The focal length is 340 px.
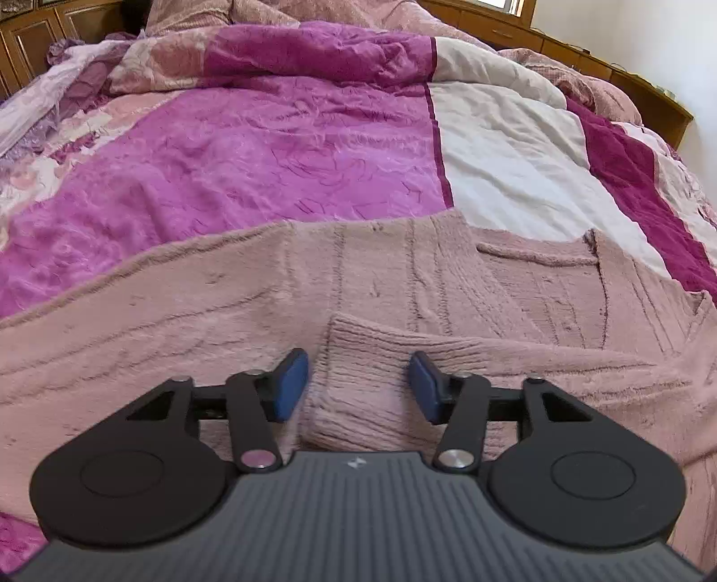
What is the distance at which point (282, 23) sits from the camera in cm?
57.5

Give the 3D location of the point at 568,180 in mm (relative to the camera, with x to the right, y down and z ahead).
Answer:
(260, -124, 345)

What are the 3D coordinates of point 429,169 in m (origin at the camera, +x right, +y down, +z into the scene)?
(0.070, -0.112, 0.319)

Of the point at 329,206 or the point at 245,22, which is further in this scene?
the point at 245,22

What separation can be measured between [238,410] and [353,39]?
0.609 m

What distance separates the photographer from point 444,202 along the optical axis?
0.914ft

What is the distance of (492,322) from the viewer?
0.604 ft

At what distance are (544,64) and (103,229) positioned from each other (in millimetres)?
805

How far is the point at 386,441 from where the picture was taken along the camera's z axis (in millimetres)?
123

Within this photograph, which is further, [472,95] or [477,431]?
[472,95]

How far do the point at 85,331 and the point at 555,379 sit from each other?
0.243m

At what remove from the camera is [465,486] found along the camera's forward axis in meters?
0.051

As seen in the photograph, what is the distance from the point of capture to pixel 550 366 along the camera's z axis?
0.143 meters

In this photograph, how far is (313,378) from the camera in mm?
142

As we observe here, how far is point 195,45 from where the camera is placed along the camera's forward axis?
1.337ft

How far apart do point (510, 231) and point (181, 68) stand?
566 millimetres

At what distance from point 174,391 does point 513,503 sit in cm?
8.9

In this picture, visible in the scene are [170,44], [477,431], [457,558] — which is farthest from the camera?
[170,44]

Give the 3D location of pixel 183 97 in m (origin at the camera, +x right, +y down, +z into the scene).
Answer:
(-0.275, -0.287, 0.417)

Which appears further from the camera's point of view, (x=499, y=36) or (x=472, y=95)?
(x=499, y=36)

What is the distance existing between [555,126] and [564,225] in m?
0.278

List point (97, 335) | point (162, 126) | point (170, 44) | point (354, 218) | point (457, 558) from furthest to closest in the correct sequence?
point (170, 44) → point (162, 126) → point (354, 218) → point (97, 335) → point (457, 558)

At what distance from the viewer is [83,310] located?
14.1 centimetres
